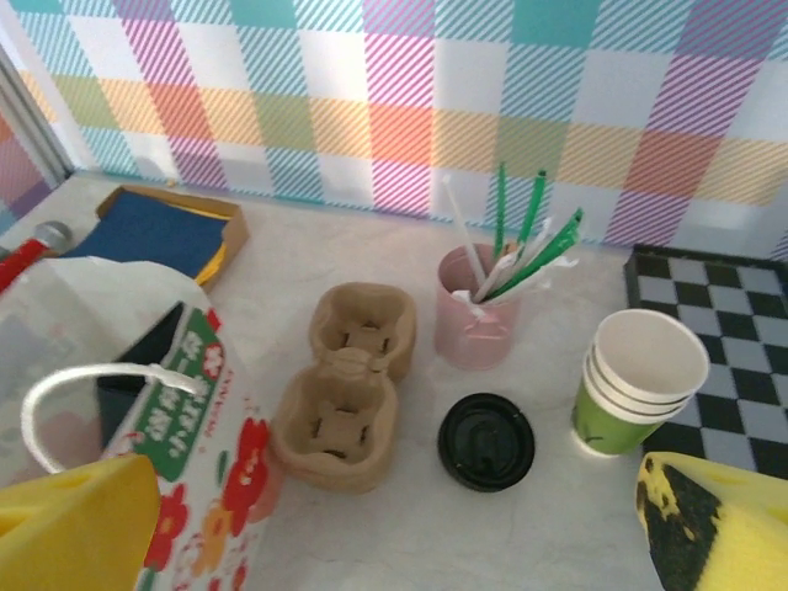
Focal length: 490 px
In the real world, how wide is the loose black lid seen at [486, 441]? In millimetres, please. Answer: Around 89 mm, I'd say.
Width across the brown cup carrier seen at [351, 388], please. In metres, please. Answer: Just about 0.098 m.
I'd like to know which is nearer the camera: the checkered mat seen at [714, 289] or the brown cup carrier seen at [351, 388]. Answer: The brown cup carrier, it seems.
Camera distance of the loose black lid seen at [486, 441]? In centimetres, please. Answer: It's 47.2 cm away.
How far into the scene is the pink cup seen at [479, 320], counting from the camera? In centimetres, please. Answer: Roughly 48.6 cm from the viewpoint.
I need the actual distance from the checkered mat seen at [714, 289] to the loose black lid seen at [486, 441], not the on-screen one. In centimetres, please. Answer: Just about 34.6 cm.
